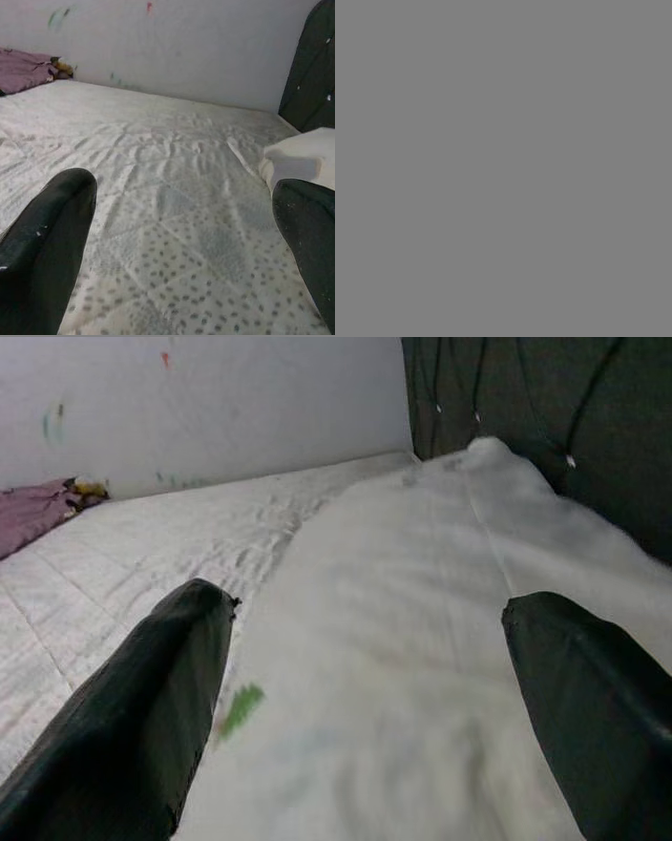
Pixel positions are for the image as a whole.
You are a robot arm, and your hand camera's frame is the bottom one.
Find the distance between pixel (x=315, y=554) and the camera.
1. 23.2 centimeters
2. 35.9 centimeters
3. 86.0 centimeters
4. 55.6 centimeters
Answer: 2
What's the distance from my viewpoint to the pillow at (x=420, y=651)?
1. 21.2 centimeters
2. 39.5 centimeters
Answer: 1
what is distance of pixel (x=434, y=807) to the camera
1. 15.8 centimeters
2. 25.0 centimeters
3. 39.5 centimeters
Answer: 1
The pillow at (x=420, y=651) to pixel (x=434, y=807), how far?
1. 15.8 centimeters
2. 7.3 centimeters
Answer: 2
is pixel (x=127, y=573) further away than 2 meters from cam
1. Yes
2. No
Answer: 2
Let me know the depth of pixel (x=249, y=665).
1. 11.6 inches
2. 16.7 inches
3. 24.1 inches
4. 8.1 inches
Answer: 1
